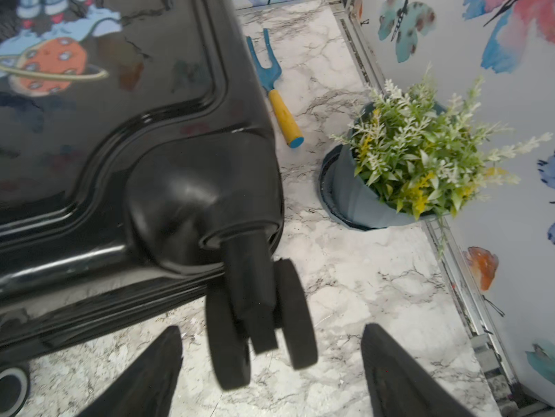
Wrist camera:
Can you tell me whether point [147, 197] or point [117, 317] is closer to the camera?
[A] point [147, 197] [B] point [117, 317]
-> A
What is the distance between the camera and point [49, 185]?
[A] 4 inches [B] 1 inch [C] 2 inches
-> A
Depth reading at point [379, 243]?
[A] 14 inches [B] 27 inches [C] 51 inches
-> A
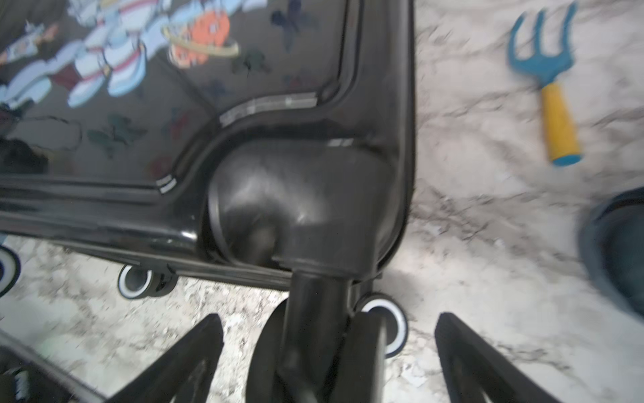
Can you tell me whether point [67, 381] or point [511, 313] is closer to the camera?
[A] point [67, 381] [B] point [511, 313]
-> B
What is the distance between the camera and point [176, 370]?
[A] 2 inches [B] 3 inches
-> B
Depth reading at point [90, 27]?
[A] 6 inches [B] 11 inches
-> A
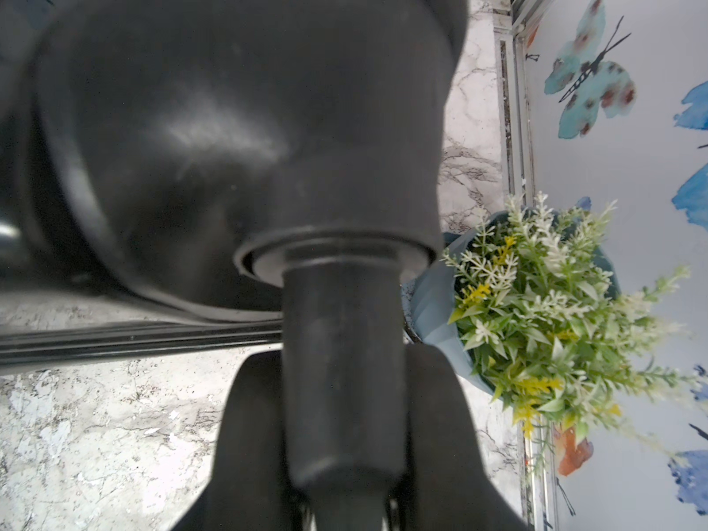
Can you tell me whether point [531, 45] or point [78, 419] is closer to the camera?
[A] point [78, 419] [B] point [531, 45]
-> A
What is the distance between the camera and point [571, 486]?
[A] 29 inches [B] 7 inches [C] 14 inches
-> C
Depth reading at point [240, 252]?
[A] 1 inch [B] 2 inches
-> B
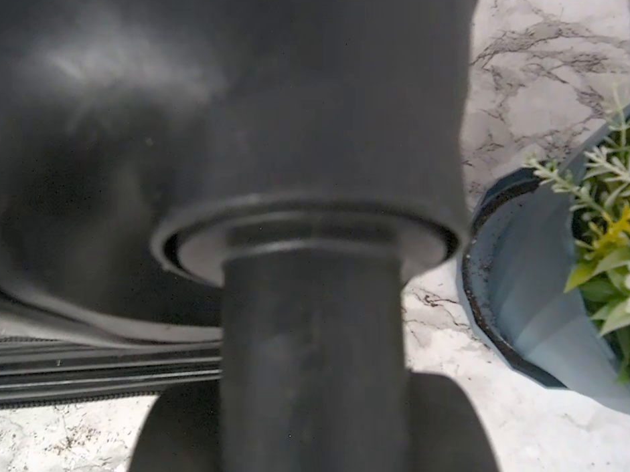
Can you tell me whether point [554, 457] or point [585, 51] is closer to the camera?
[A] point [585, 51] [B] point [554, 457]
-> B
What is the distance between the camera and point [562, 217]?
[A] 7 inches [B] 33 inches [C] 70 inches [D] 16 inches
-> A
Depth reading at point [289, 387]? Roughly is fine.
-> 2 inches
